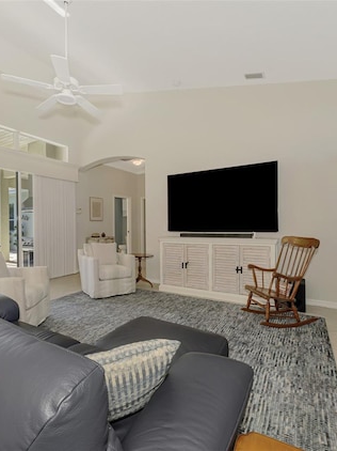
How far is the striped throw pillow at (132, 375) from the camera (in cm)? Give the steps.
Edge pixels: (104, 372), (180, 344)
Actual size ≈ 23.8 cm
Apparent size = √((180 − 104)² + (372 − 344)²) = 81 px
Focal length ≈ 300 px
Depth = focal length × actual size / apparent size = 300 × 23.8 / 81 = 88.1 cm
